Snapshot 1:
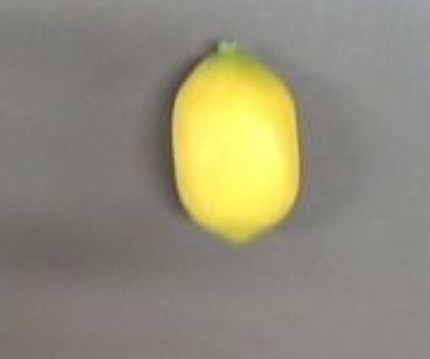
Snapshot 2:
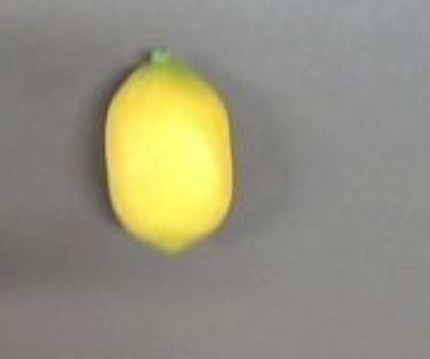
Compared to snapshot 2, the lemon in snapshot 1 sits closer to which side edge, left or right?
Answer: right
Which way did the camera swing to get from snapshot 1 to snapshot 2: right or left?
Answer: right
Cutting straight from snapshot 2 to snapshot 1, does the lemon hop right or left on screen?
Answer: right
